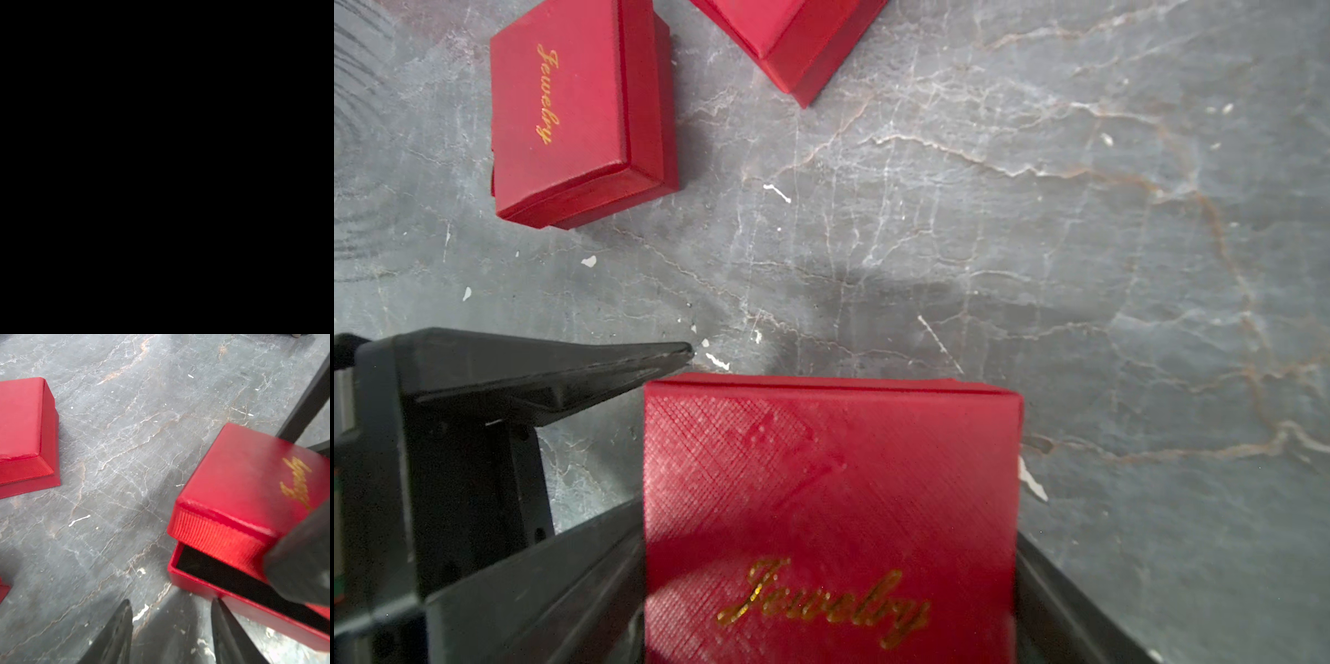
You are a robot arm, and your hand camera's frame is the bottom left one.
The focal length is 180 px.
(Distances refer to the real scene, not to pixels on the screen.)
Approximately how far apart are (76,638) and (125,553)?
0.162 ft

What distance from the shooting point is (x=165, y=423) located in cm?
18.9

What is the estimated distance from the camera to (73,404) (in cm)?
19.9

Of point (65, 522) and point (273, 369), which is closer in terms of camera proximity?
point (65, 522)

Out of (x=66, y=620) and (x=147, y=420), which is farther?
(x=147, y=420)

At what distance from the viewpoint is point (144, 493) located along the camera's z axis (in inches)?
5.87

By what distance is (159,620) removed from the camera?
10.9cm

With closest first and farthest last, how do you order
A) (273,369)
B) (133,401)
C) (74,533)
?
(74,533) < (133,401) < (273,369)

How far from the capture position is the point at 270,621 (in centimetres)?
9.4

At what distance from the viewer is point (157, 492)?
150 millimetres

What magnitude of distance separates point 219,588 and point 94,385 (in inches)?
9.17

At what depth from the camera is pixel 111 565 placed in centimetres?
12.3

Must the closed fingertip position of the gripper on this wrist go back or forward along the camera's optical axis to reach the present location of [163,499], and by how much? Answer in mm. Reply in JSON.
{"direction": "forward", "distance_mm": 53}

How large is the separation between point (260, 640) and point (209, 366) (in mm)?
277

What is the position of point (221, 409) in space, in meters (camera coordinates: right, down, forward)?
(0.062, -0.092, 0.202)

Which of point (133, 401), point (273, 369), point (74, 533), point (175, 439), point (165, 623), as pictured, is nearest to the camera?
point (165, 623)

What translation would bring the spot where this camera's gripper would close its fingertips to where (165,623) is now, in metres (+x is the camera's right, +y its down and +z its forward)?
(-0.003, 0.017, 0.013)

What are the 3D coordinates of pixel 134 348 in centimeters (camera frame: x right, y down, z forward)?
(-4.2, -19.3, 25.8)

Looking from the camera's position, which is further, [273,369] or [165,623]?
[273,369]

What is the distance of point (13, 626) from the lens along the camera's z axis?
0.11 meters

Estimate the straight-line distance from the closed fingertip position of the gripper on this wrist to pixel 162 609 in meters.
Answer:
0.02

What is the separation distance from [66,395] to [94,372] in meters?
0.05

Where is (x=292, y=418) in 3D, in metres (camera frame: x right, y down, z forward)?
(0.074, -0.044, 0.104)

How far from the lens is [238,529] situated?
0.06 m

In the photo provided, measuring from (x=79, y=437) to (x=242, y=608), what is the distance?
18.2 cm

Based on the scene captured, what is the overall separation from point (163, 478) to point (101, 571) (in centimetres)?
8.0

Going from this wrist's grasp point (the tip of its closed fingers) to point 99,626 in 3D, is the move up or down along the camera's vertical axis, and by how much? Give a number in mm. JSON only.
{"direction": "down", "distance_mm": 17}
